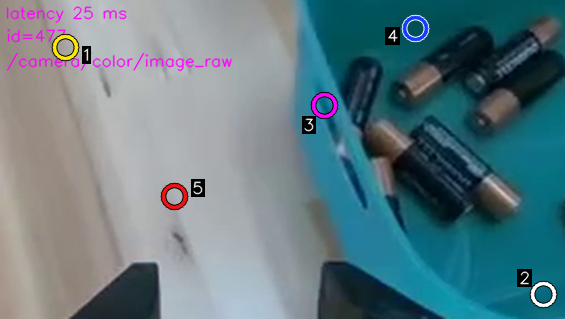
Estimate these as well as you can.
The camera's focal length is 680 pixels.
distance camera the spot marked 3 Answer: Approx. 9.1 in
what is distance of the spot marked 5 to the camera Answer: Approx. 10.6 in
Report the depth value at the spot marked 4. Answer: Approx. 11.9 in
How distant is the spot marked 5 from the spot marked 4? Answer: Approx. 4.9 in
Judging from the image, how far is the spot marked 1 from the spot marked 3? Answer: Approx. 5.0 in
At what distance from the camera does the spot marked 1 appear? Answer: Approx. 11.5 in
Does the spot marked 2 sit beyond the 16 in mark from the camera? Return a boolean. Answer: False
